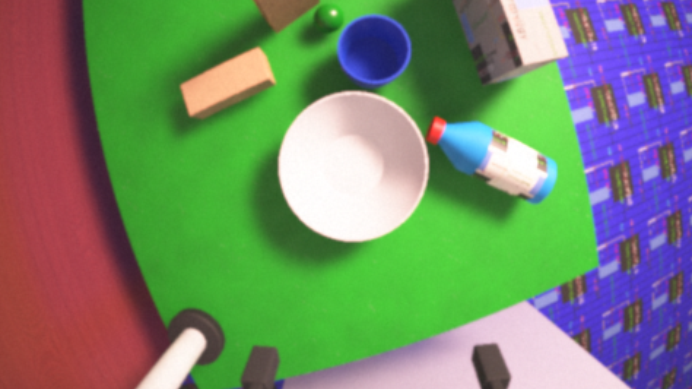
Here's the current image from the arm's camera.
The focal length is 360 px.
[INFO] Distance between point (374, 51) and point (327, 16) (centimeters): 7.8 cm
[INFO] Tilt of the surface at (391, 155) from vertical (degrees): 43 deg
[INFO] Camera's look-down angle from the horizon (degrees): 84 deg
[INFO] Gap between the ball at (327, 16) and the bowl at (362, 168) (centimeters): 9.6 cm
